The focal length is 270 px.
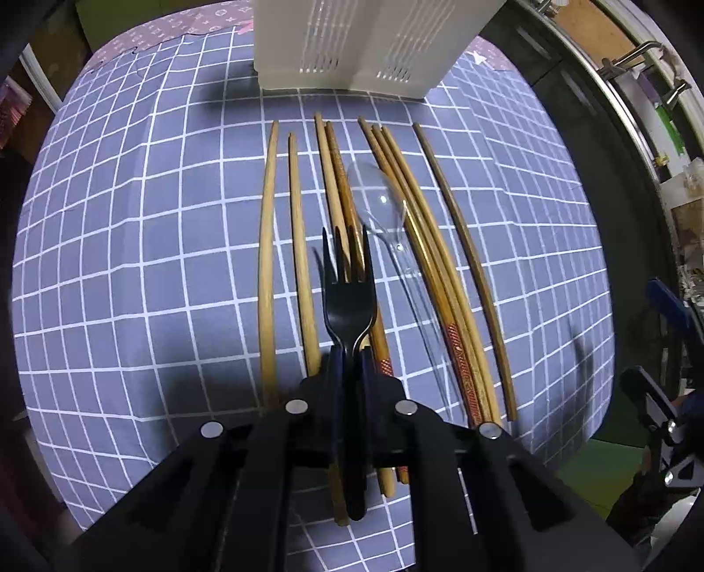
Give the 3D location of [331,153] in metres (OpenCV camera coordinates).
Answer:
(-0.011, -0.082, 0.149)

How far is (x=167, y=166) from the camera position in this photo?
124 mm

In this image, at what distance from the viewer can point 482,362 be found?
150 millimetres

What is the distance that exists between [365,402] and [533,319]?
163 millimetres

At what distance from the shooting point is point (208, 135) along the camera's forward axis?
0.132m

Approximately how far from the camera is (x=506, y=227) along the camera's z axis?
0.175 metres

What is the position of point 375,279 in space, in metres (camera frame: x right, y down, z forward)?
(0.014, -0.005, 0.145)

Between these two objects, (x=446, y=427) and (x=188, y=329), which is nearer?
(x=446, y=427)

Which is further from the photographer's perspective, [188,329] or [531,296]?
[531,296]

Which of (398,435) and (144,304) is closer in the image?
(398,435)

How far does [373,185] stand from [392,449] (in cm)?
13.7

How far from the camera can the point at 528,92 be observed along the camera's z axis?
0.241m

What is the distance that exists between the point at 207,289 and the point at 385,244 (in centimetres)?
9.8

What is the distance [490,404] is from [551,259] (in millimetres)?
138

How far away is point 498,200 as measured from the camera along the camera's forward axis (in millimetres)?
177

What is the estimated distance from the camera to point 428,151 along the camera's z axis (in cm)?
16.6

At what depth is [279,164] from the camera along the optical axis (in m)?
0.140

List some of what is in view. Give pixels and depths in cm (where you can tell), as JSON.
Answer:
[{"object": "checked cloth", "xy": [132, 264], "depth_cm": 11.3}, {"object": "black fork", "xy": [350, 304], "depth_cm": 13.2}, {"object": "clear spoon", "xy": [381, 203]}, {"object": "chopsticks", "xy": [300, 255], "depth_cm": 13.5}]
